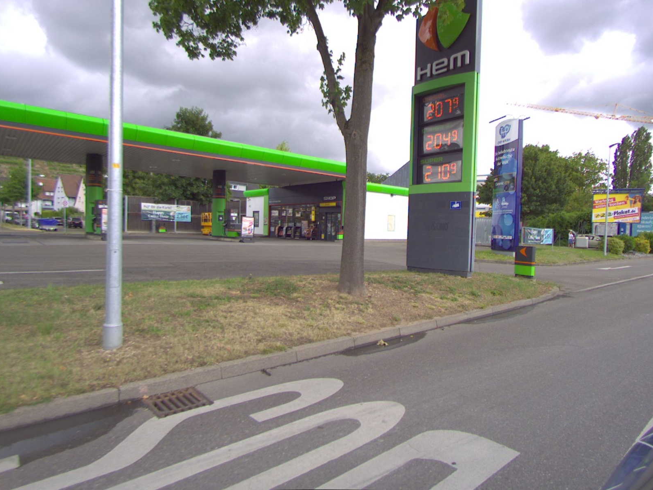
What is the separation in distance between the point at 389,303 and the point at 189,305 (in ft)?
11.3

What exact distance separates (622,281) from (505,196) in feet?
29.9

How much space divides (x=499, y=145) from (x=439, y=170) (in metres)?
14.0

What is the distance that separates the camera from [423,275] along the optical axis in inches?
392

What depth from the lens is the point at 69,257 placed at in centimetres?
1154

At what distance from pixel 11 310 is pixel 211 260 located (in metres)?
7.33

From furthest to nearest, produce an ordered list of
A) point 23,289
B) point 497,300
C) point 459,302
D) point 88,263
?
point 88,263 > point 497,300 > point 459,302 > point 23,289

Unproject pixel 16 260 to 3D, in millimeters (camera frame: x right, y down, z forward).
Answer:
(-7892, 382, 10284)

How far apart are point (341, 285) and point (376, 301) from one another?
2.58 ft

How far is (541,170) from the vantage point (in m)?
31.4

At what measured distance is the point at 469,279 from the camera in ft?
33.3

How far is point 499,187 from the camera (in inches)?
923

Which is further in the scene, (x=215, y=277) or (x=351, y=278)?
(x=215, y=277)

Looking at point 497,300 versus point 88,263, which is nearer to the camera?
point 497,300

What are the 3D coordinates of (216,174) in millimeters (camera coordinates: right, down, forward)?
(-7333, -4477, 26836)

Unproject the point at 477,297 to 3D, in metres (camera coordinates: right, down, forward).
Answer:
(3.21, 1.07, 8.65)

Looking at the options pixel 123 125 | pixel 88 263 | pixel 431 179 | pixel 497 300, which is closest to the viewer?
pixel 123 125

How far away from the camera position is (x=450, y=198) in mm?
11265

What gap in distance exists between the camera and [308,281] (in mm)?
8586

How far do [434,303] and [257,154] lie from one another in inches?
713

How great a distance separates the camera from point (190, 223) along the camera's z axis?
43.0 meters

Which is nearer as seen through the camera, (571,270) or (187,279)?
(187,279)

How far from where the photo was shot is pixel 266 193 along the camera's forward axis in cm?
3708
